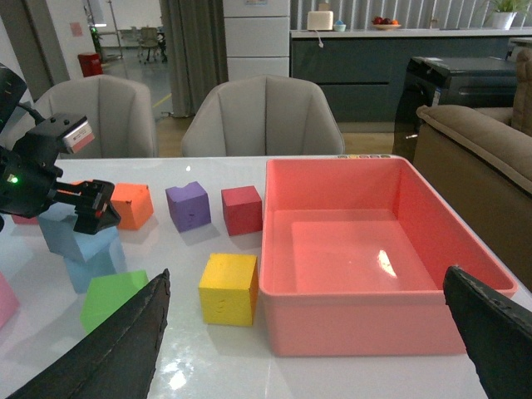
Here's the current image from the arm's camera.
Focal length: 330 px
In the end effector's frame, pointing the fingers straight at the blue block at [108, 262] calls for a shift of 0.221 m to the left and 0.220 m down.
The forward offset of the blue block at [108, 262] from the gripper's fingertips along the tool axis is 0.267 m.
